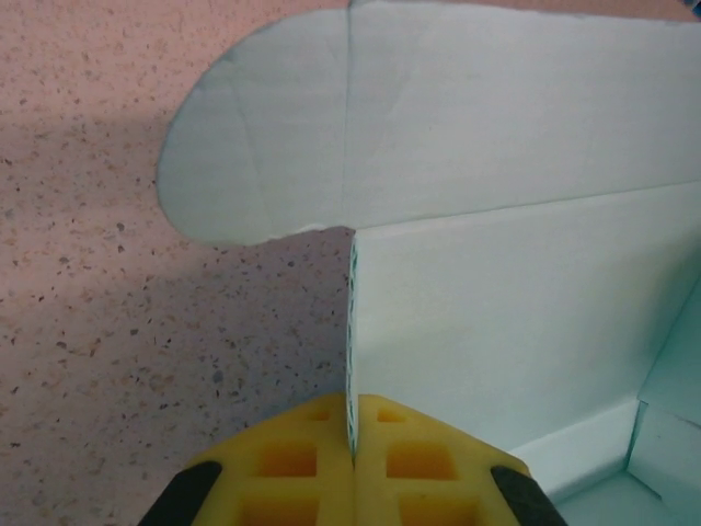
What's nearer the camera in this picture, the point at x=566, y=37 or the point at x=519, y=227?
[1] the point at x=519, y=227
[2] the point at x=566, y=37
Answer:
2
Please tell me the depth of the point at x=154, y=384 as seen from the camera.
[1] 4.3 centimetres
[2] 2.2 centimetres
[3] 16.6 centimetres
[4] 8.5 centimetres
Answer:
3
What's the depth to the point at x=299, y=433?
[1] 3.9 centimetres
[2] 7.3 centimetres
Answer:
2
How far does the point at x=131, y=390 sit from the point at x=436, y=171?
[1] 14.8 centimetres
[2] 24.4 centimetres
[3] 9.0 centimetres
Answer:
1
